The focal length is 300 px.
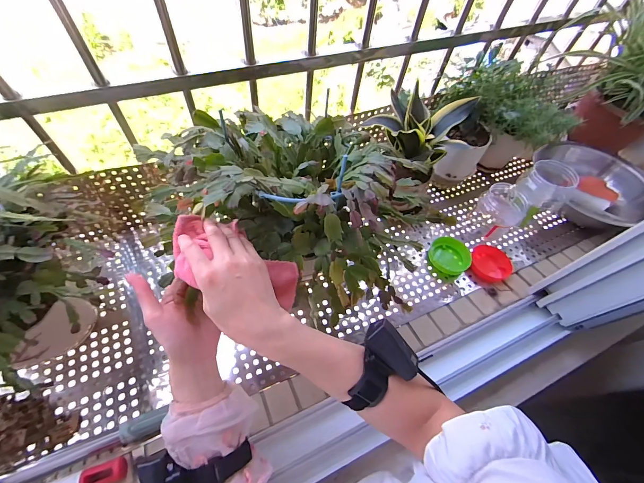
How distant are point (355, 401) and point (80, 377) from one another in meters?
0.480

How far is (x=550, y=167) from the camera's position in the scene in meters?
0.725

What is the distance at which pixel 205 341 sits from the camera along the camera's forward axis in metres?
0.368

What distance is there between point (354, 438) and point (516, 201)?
59.7 cm

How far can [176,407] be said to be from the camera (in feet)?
1.137

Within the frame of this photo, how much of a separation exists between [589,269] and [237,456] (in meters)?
0.646

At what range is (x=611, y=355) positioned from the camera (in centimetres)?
84.7

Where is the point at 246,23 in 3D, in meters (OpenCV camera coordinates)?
(-0.114, -0.328, 0.453)

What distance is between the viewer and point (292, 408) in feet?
1.647

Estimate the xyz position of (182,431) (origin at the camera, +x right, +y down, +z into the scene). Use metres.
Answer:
(-0.151, 0.207, 0.327)

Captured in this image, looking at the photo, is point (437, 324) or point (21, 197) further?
point (437, 324)

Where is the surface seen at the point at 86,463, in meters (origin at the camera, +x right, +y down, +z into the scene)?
(-0.347, 0.327, 0.444)

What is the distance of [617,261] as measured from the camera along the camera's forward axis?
20.50 inches

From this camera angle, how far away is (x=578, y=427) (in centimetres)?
116.4

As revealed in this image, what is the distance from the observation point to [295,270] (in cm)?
41.3

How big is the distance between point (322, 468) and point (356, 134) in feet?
1.655

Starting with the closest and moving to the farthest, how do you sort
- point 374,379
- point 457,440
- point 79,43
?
point 457,440 < point 374,379 < point 79,43

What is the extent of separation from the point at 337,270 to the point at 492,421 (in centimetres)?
21.2

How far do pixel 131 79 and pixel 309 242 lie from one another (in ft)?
1.227

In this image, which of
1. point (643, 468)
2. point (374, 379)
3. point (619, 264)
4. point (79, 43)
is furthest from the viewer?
point (643, 468)

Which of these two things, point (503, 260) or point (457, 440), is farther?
point (503, 260)

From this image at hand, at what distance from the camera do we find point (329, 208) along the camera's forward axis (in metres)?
0.358

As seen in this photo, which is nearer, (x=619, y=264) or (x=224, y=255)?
(x=224, y=255)
